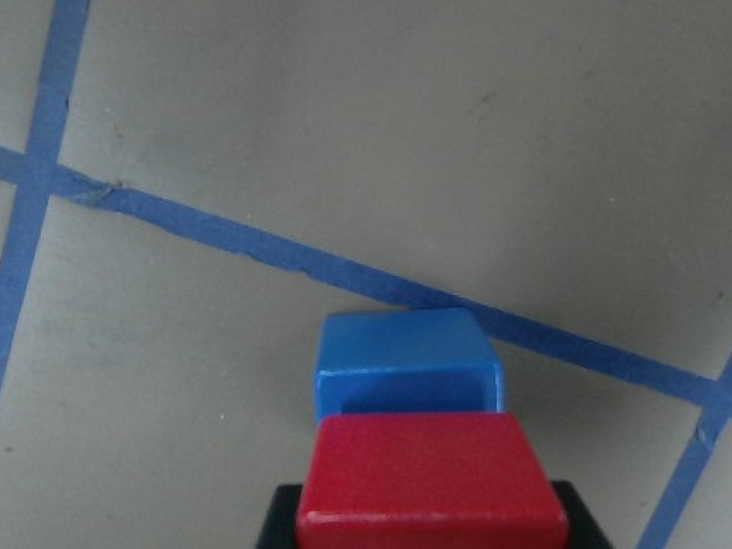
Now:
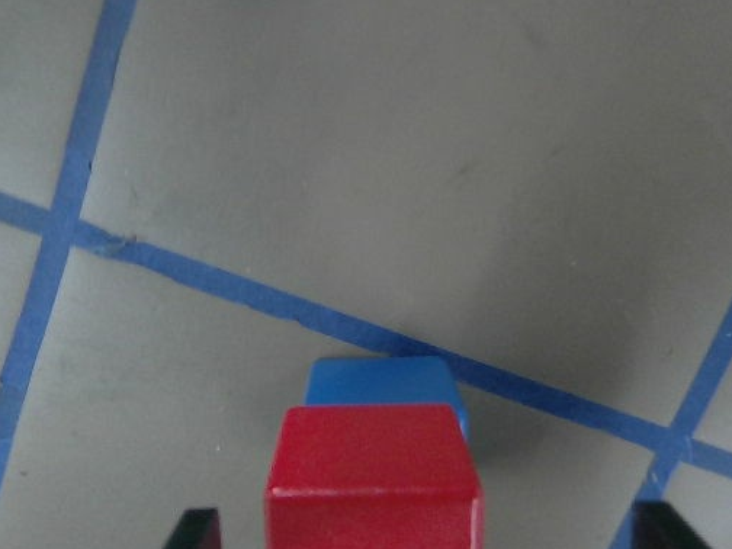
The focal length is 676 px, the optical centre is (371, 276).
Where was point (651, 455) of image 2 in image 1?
[698, 411]
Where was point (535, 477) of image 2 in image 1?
[571, 439]
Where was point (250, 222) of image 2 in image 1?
[249, 163]
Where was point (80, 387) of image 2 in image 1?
[67, 352]
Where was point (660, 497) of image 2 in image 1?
[708, 457]
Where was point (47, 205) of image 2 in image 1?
[20, 149]
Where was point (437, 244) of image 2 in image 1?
[459, 182]
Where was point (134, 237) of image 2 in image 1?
[120, 183]
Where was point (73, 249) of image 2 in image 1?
[52, 197]
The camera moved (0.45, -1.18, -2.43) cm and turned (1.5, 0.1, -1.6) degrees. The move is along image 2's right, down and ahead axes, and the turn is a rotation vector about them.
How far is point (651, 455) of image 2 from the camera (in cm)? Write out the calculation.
Match in image 1: (698, 411)
Lens distortion: small
Corrected for the turn = (698, 411) rotated by (-1.5, -0.1, 1.6) degrees = (694, 439)
Parallax in x = 694 - 651 = 43 px
Pixels from centre = 694 - 371 = 323 px
Depth = (focal length * move right - pixels from centre * move ahead) / parallax = (676 * 0.45 - 323 * (-2.43)) / 43 = (304.2 - (-784.89)) / 43 = 1089.09 / 43 = 25.3 cm
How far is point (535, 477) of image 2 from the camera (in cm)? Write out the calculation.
Match in image 1: (571, 439)
Lens distortion: small
Corrected for the turn = (571, 439) rotated by (-1.5, -0.1, 1.6) degrees = (566, 463)
Parallax in x = 566 - 535 = 31 px
Pixels from centre = 566 - 371 = 195 px
Depth = (focal length * move right - pixels from centre * move ahead) / parallax = (676 * 0.45 - 195 * (-2.43)) / 31 = (304.2 - (-473.85)) / 31 = 778.05 / 31 = 25.1 cm
